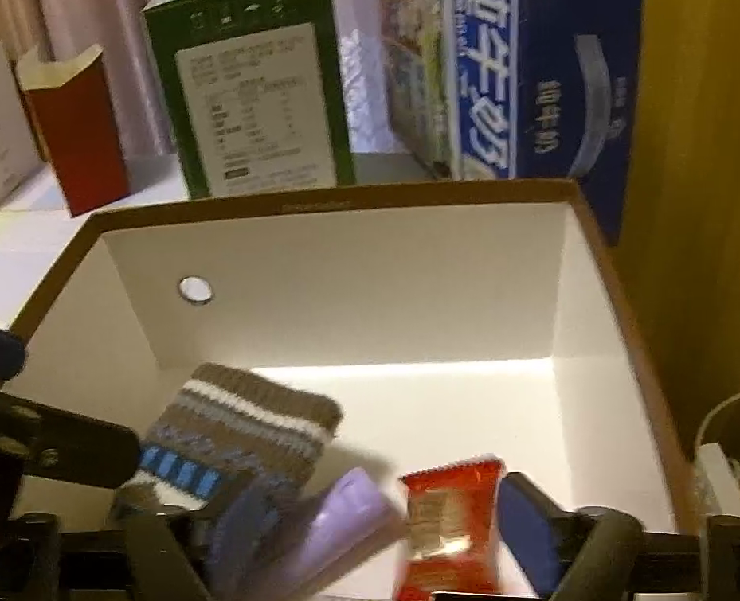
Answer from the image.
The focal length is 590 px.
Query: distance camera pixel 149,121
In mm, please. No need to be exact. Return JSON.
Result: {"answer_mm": 1503}
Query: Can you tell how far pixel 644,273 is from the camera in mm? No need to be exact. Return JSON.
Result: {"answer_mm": 573}
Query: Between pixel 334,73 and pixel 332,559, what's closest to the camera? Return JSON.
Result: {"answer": "pixel 332,559"}
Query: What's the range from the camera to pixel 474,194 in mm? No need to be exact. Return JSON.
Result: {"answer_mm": 273}
